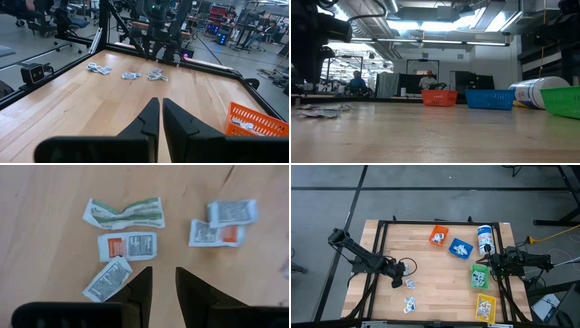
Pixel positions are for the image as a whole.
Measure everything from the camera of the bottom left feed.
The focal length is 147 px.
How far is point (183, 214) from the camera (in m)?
0.152
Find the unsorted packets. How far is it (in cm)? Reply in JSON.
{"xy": [127, 246], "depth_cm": 15.0}
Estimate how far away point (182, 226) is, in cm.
15.3
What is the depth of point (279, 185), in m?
0.156
